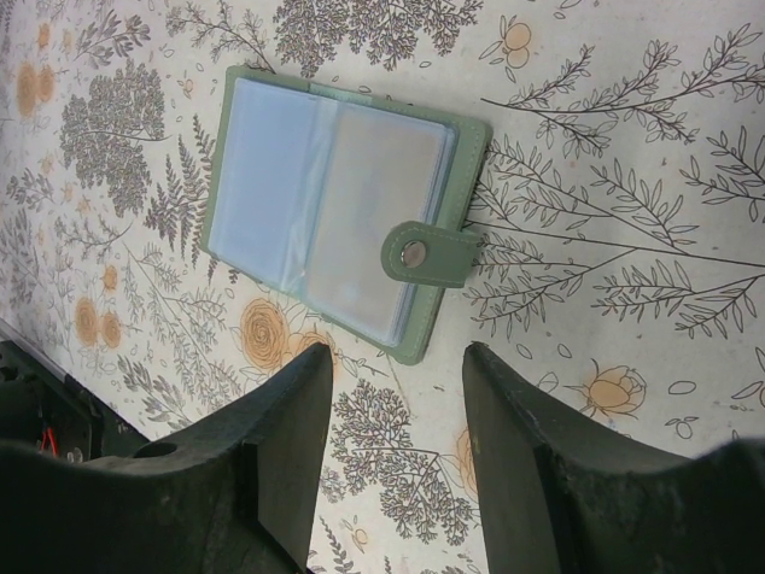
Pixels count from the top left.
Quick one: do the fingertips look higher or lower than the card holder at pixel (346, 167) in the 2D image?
lower
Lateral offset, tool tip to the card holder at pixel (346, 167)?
2.2 centimeters left
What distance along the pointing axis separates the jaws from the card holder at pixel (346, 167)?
roughly 10.6 centimeters
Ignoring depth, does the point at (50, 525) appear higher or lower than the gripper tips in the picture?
lower
